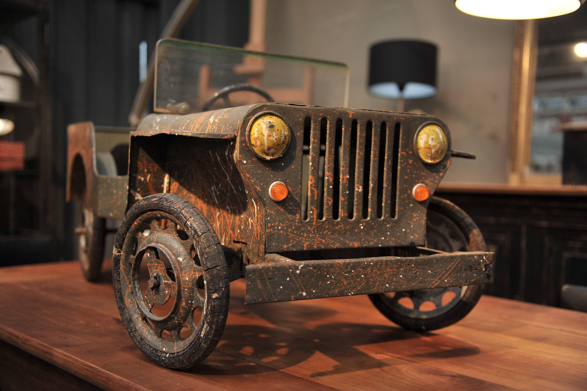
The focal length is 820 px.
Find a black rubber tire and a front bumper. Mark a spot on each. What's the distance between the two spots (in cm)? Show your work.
Black rubber tire: at (210, 278), depth ≈ 111.7 cm
Front bumper: at (363, 275), depth ≈ 115.6 cm
Offset across the image ≈ 21.0 cm
Depth offset = 115.6 − 111.7 = 3.9 cm
Distance = √(offset across the image² + depth offset²) = √(21.0² + 3.9²) = 21.4 cm
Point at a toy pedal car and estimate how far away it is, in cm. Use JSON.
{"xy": [275, 216], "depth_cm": 119.8}
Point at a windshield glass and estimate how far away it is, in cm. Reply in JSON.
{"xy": [242, 79], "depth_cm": 166.5}
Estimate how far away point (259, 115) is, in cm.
116.5
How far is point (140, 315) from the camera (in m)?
1.232
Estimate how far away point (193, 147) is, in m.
1.320
